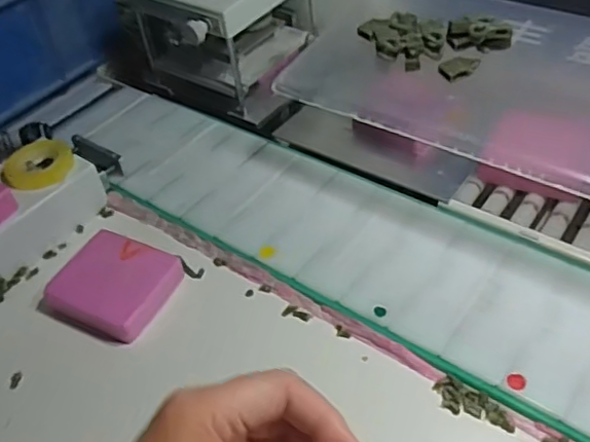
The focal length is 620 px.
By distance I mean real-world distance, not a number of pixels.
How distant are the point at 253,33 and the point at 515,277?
0.372 meters

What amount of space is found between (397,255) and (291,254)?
7.7 cm

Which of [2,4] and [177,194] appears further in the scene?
[2,4]

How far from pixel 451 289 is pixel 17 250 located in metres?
0.323

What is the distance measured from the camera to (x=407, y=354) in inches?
15.46

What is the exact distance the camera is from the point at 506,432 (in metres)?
0.356

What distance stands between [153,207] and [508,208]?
0.285 m

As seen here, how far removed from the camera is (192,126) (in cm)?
58.0

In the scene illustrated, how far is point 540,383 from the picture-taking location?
36.6cm

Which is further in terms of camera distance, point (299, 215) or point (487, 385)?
point (299, 215)

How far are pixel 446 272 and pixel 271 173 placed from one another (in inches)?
6.88

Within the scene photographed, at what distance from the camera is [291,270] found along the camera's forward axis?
450mm

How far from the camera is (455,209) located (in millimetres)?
479

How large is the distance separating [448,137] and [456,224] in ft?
0.252

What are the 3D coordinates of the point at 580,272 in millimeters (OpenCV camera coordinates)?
(193, 35, 421)

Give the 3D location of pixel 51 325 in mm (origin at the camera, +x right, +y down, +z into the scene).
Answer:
(-173, 74, 441)

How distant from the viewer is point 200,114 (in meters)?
0.593

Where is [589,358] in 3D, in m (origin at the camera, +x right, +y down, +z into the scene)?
(0.177, 0.083, 0.374)

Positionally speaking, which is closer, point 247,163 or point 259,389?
point 259,389

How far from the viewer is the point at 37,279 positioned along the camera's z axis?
0.485 meters

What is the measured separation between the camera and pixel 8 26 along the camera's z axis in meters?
0.589

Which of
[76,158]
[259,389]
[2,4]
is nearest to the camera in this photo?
[259,389]

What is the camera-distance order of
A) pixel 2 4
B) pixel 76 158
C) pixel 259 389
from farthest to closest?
pixel 2 4
pixel 76 158
pixel 259 389
